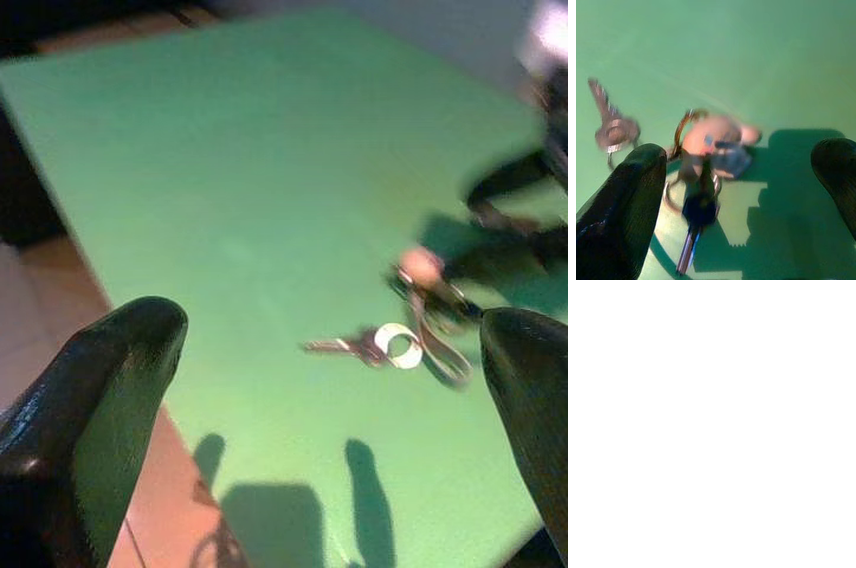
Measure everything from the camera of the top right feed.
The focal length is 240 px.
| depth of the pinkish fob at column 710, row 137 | 14 cm. |
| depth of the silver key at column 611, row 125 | 15 cm. |
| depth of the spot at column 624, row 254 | 7 cm. |
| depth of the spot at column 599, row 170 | 14 cm. |
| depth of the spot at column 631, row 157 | 9 cm. |
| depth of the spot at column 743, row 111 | 15 cm. |
